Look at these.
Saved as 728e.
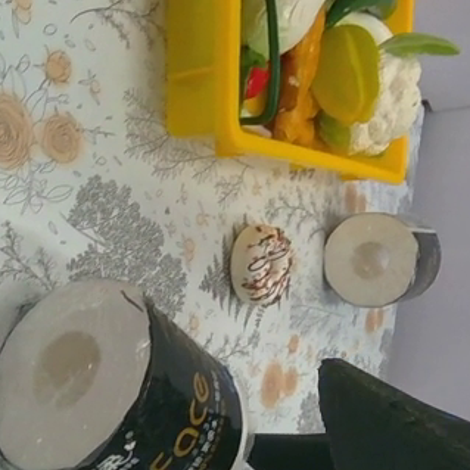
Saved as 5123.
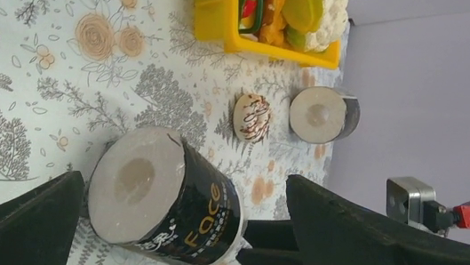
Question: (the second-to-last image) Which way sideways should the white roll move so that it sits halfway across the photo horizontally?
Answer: Left

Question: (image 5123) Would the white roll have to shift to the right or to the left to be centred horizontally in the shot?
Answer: Left

